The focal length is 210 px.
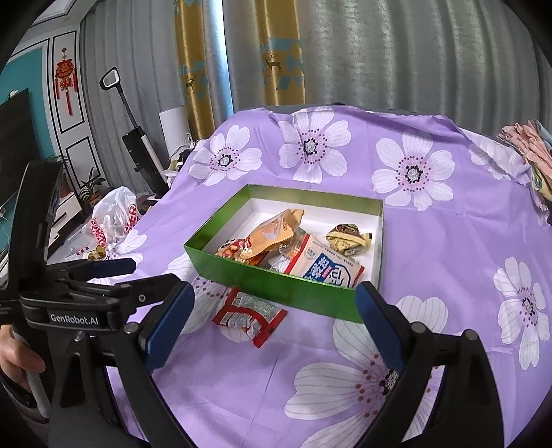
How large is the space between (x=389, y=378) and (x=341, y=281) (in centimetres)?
14.1

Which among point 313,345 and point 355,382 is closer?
point 355,382

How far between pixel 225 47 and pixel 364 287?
3.972 feet

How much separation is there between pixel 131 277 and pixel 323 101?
101.4cm

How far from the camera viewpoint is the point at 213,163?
67.7cm

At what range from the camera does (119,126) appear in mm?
1318

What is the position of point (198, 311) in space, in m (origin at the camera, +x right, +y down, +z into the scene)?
(-0.116, 0.127, 0.278)

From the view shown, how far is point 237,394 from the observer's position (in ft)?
0.580

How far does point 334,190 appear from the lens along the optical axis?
0.540 m

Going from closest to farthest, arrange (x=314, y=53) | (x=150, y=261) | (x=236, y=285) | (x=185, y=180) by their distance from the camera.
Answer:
(x=236, y=285) < (x=150, y=261) < (x=185, y=180) < (x=314, y=53)

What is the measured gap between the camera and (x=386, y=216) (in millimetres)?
411

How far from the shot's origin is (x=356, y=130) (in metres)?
0.512

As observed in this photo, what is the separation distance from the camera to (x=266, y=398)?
17.2 cm

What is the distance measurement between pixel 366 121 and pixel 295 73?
59.1 centimetres

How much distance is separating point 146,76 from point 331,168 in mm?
1462

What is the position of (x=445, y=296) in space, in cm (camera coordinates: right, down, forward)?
(25.5, 10.8, 23.2)

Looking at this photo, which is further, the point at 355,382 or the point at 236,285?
the point at 236,285

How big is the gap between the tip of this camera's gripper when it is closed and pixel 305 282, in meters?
0.104

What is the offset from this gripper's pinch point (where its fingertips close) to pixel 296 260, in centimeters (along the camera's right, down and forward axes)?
(2.3, 0.7, 13.2)

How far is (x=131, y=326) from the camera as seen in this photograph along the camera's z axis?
0.211 ft

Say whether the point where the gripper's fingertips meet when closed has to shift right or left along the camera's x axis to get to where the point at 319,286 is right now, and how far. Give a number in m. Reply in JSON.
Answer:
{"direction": "right", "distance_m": 0.045}

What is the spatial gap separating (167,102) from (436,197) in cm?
152.2

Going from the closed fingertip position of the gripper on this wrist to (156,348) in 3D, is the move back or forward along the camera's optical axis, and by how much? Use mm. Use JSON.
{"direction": "back", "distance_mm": 67}

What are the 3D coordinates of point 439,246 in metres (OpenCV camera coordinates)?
(0.304, 0.040, 0.311)

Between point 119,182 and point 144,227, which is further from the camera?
point 119,182

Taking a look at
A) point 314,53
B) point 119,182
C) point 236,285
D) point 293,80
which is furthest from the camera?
point 119,182

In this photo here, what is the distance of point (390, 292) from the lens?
26.6cm
